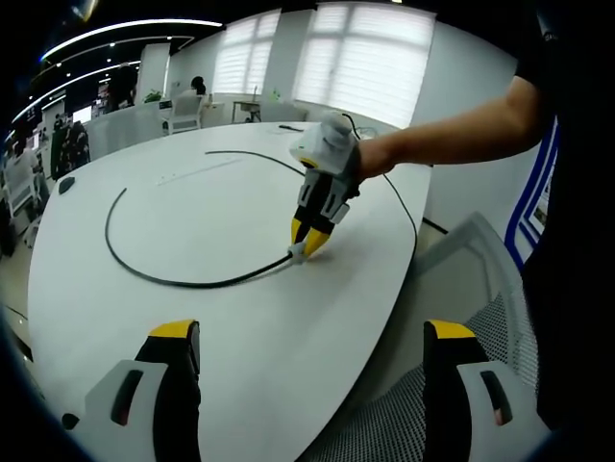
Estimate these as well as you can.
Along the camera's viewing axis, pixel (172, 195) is 38.8 centimetres out.
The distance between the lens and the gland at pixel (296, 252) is 30.9 centimetres.
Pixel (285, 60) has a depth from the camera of 238.1 centimetres.
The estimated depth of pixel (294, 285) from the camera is 28.0 centimetres.
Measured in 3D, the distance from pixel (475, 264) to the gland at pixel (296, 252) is 28.5 centimetres.
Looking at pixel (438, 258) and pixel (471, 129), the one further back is pixel (438, 258).
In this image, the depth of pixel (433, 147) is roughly 24.7 centimetres.
